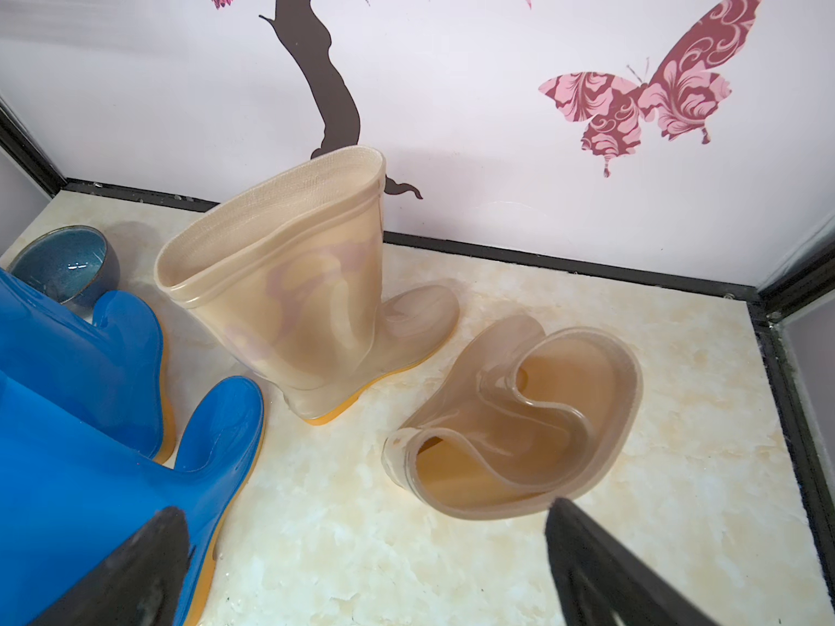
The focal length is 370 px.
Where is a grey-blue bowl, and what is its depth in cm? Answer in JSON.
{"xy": [68, 263], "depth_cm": 55.2}
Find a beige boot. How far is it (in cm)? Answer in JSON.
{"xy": [272, 267], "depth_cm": 24.4}
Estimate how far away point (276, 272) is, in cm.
25.0
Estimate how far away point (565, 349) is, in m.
0.187
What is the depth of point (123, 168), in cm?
65.8
